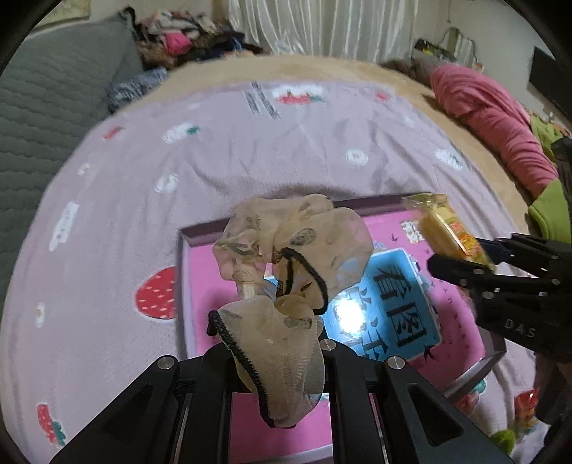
In the real scene, the surface at (x=129, y=181) and the surface at (x=92, y=220) are separated by 8.4 centimetres, point to point.
In this image, the depth of the surface at (x=227, y=147) is roughly 30.5 centimetres.
Depth-wise, of the surface at (x=227, y=370) and the surface at (x=308, y=173), the nearer is the surface at (x=227, y=370).
The actual distance between the surface at (x=271, y=378) and the surface at (x=330, y=68) is close to 106.5 centimetres.
The surface at (x=271, y=378) is at a depth of 6.2 centimetres.
